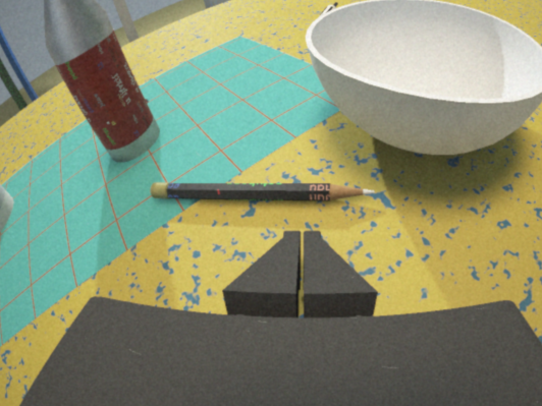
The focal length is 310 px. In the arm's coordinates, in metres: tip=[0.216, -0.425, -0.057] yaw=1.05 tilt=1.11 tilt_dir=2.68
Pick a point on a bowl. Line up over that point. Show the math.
Bowl: pixel (431, 65)
Going straight down, the gripper lands at: (306, 262)
Offset right in the image ≈ 0.109 m
Offset up in the image ≈ 0.159 m
Image right, in the arm's axes = (cos(yaw), sin(yaw)) = (cos(1.05), sin(1.05)) = (0.498, 0.867)
Image up, in the arm's axes = (-sin(yaw), cos(yaw)) = (-0.867, 0.498)
Move = offset right × image right + offset up × image up = 0.109 × (0.498, 0.867) + 0.159 × (-0.867, 0.498) = (-0.084, 0.174) m
Goal = tip + move = (0.216, -0.425) + (-0.084, 0.174) = (0.132, -0.251) m
Distance to move = √((-0.084)² + 0.174²) = 0.193 m
Lined up to begin with (within 0.02 m)? 0.193 ≥ 0.02, so no
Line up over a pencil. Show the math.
Pencil: pixel (255, 191)
Going straight down, the gripper lands at: (306, 262)
Offset right in the image ≈ -0.028 m
Offset up in the image ≈ 0.041 m
Image right, in the arm's axes = (cos(yaw), sin(yaw)) = (cos(1.05), sin(1.05)) = (0.498, 0.867)
Image up, in the arm's axes = (-sin(yaw), cos(yaw)) = (-0.867, 0.498)
Move = offset right × image right + offset up × image up = -0.028 × (0.498, 0.867) + 0.041 × (-0.867, 0.498) = (-0.049, -0.004) m
Goal = tip + move = (0.216, -0.425) + (-0.049, -0.004) = (0.167, -0.429) m
Distance to move = √((-0.049)² + (-0.004)²) = 0.049 m
Lined up to begin with (within 0.02 m)? 0.049 ≥ 0.02, so no
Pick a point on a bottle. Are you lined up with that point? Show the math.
Bottle: pixel (94, 65)
Going straight down, the gripper lands at: (306, 262)
Offset right in the image ≈ -0.136 m
Offset up in the image ≈ 0.098 m
Image right, in the arm's axes = (cos(yaw), sin(yaw)) = (cos(1.05), sin(1.05)) = (0.498, 0.867)
Image up, in the arm's axes = (-sin(yaw), cos(yaw)) = (-0.867, 0.498)
Move = offset right × image right + offset up × image up = -0.136 × (0.498, 0.867) + 0.098 × (-0.867, 0.498) = (-0.153, -0.069) m
Goal = tip + move = (0.216, -0.425) + (-0.153, -0.069) = (0.063, -0.494) m
Distance to move = √((-0.153)² + (-0.069)²) = 0.168 m
Lined up (within 0.02 m)? 0.168 ≥ 0.02, so no
